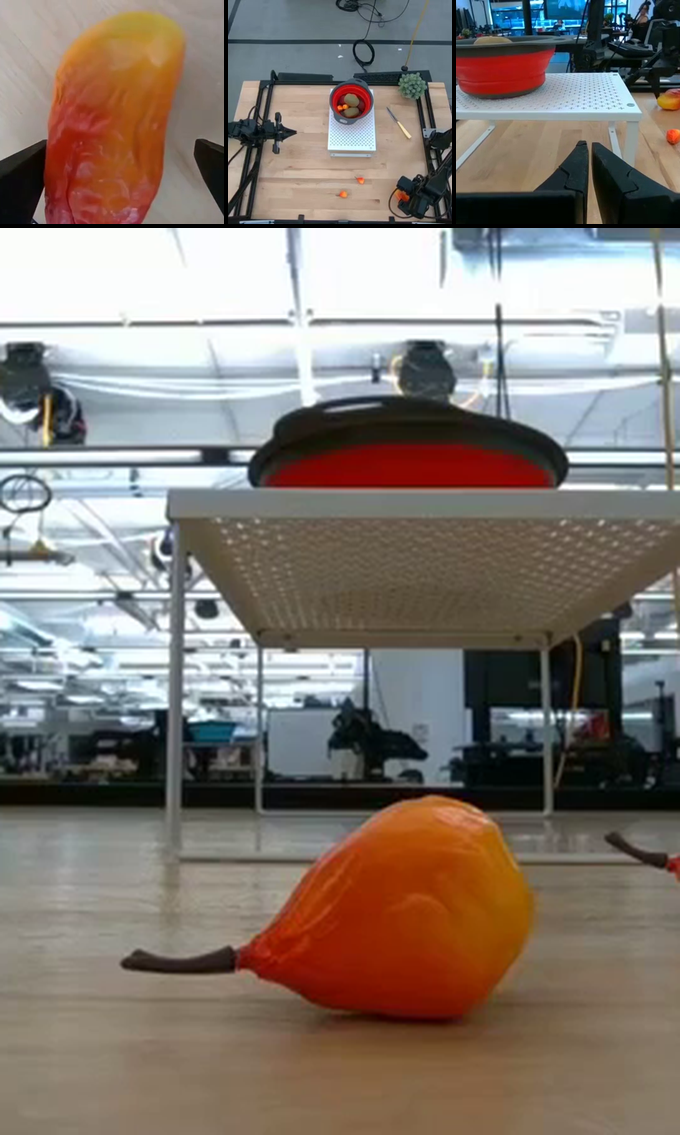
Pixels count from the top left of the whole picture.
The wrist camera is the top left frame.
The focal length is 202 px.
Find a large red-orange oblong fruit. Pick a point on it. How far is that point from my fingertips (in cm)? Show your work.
Where the fingertips would meet: at (122, 147), depth ≈ 10.9 cm
Large red-orange oblong fruit: at (111, 118), depth ≈ 7.4 cm
Ahead = object depth − fingertip depth = 7.4 − 10.9 = -3.5 cm
Right of the fingertips ≈ -0.7 cm
Down from the fingertips ≈ -1.7 cm
Straight-line distance = √(ahead² + right² + down²) = √((-3.5)² + (-0.7)² + (-1.7)²) = 4.0 cm
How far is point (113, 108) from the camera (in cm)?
7.3
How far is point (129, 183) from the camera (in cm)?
8.1
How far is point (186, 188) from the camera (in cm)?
13.1
